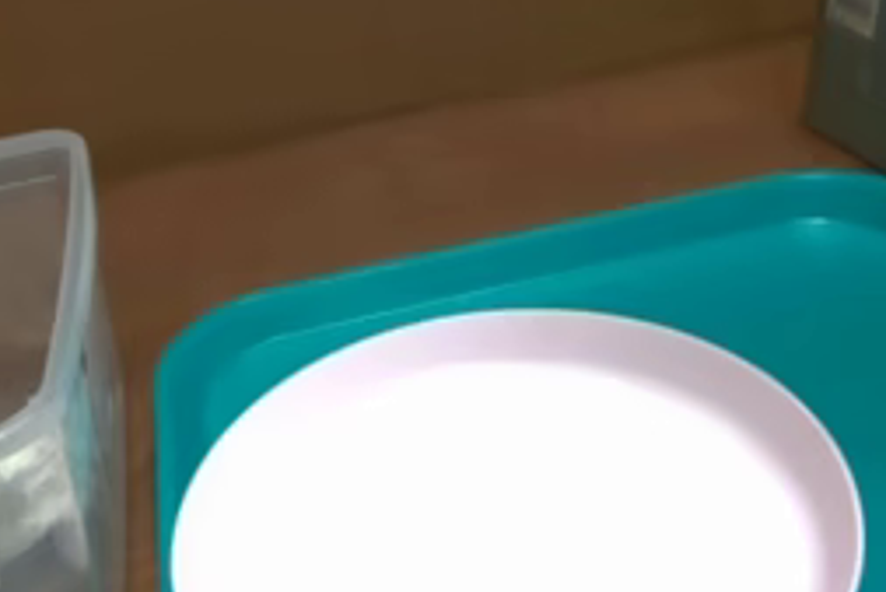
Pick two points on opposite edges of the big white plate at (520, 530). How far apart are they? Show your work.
True span ~ 18.0 cm
Opposite edges: (173, 560), (859, 560)
Span in pixels = 859 - 173 = 686 px
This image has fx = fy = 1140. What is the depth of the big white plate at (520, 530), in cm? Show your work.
Distance = focal length * true span / span in pixels = 1140 * 18.0 / 686 = 29.9 cm
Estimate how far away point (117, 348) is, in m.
0.465
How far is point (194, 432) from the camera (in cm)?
39.7
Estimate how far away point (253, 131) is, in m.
0.618
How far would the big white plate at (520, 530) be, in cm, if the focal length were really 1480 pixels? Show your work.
Distance = focal length * true span / span in pixels = 1480 * 18.0 / 686 = 38.8 cm
